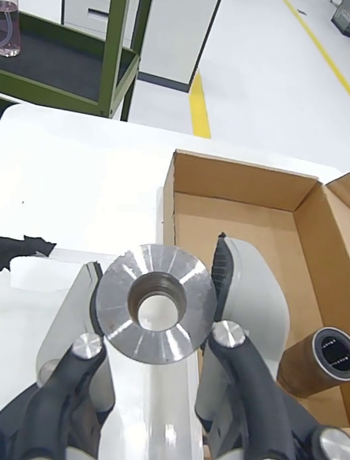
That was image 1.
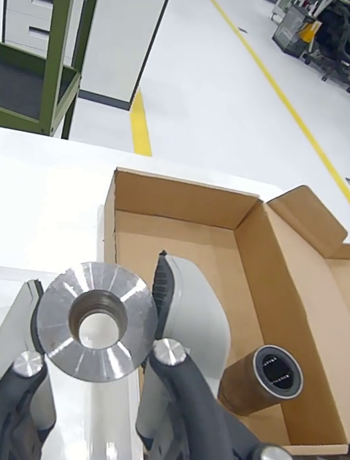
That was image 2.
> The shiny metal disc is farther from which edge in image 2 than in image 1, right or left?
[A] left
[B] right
B
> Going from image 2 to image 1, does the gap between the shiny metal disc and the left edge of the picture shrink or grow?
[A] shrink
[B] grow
B
